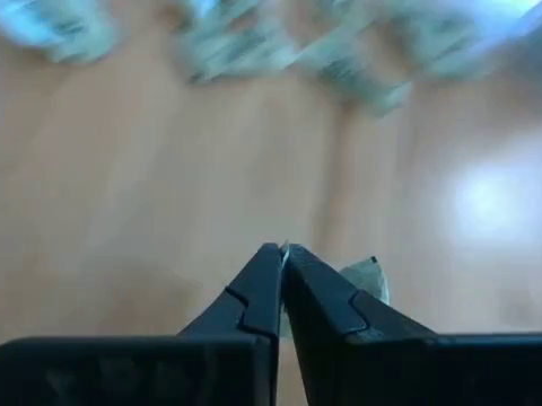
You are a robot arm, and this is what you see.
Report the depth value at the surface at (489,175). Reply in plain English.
Seen from the camera, the surface at (489,175) lies at a depth of 22.5 cm.

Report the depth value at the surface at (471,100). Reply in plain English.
Seen from the camera, the surface at (471,100) lies at a depth of 23.9 cm.

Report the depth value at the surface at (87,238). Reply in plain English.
Seen from the camera, the surface at (87,238) lies at a depth of 12.6 cm.

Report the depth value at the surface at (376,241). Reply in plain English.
Seen from the camera, the surface at (376,241) lies at a depth of 17.7 cm.

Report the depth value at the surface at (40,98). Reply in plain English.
Seen from the camera, the surface at (40,98) lies at a depth of 13.2 cm.

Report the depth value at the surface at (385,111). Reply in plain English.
Seen from the camera, the surface at (385,111) lies at a depth of 20.4 cm.

